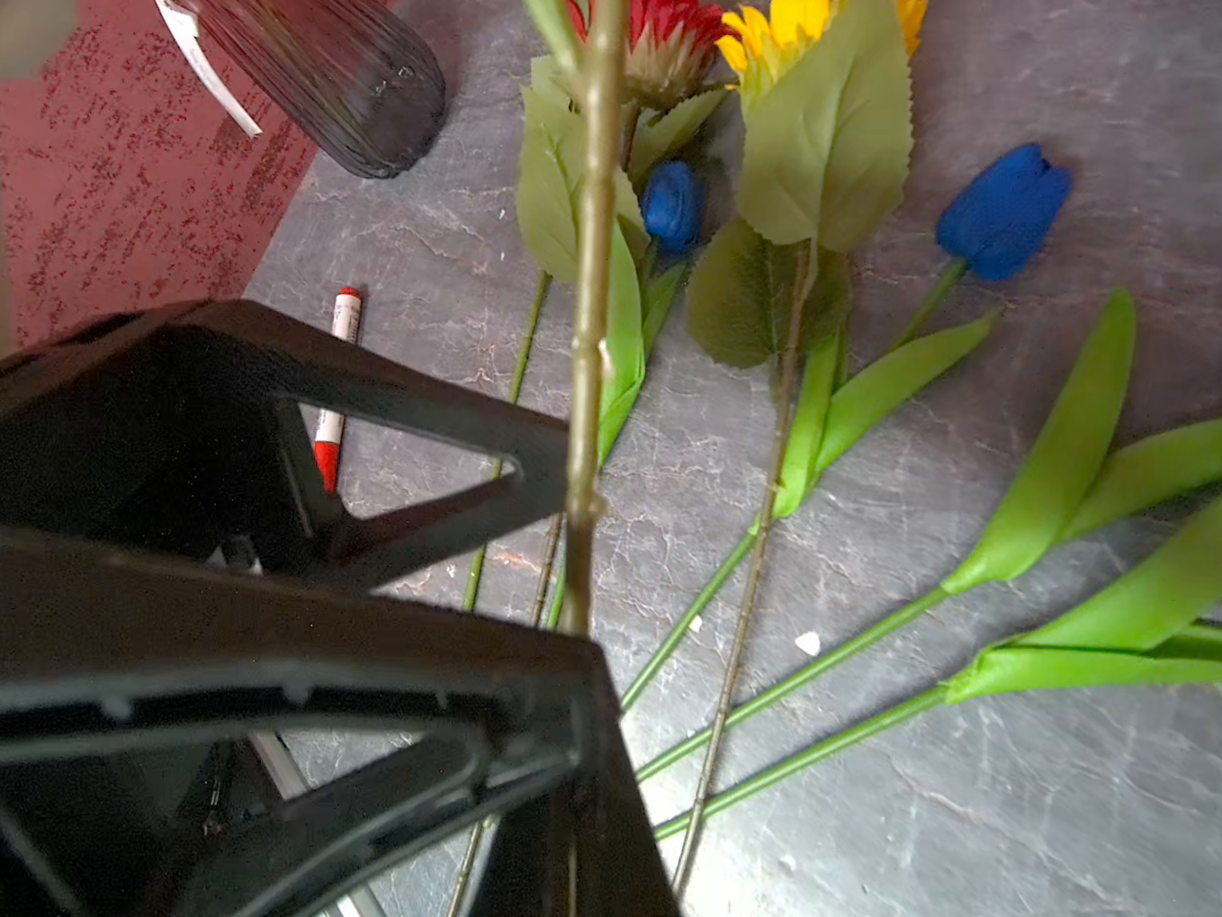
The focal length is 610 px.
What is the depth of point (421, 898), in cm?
30.4
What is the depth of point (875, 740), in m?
0.23
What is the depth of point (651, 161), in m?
0.31
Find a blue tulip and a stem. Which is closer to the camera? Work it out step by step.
Blue tulip: pixel (677, 190), depth ~ 29.8 cm
Stem: pixel (922, 700), depth ~ 21.7 cm
Depths: 21.7 < 29.8
Closer: stem
